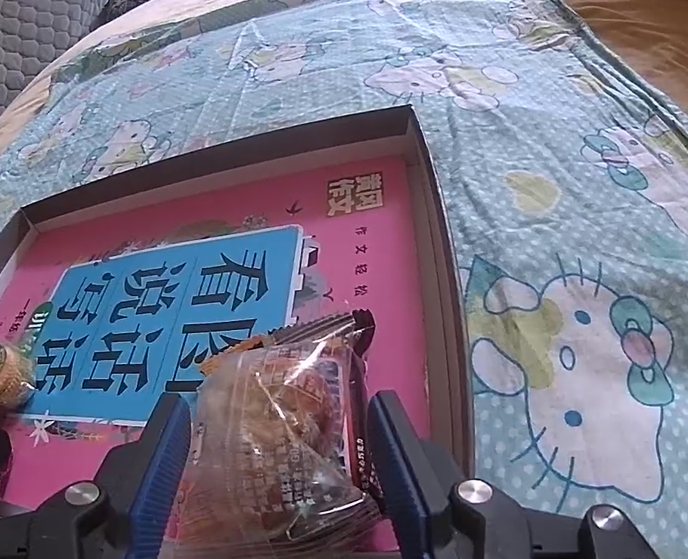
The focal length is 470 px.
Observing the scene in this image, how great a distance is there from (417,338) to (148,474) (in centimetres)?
11.8

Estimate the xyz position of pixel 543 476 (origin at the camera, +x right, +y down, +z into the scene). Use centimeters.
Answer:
(6.7, 6.3, 13.3)

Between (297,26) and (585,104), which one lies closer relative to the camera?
(585,104)

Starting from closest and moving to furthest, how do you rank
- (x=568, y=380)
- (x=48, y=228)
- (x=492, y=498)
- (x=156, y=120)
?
1. (x=492, y=498)
2. (x=568, y=380)
3. (x=48, y=228)
4. (x=156, y=120)

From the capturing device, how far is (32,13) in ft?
2.52

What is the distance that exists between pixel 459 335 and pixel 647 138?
20.5 cm

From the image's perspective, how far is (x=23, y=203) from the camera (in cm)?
36.7

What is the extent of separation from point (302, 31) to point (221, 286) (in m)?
0.36

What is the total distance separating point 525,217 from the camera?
0.21 meters

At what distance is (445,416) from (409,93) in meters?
0.25

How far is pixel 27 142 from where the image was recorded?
18.52 inches

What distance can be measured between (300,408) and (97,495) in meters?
0.06

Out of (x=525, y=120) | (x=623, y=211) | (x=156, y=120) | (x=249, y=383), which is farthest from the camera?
(x=156, y=120)

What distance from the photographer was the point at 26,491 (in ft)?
0.52

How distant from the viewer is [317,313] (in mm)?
198

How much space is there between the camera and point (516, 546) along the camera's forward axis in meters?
0.06

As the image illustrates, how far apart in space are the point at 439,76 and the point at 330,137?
5.14 inches

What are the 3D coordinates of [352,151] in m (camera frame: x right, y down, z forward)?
(0.006, -0.074, 0.264)

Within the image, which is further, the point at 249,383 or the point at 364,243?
the point at 364,243

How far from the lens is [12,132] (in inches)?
20.69

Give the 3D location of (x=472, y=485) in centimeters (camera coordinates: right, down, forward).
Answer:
(2.5, 3.8, 8.0)

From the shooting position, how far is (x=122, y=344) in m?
0.21
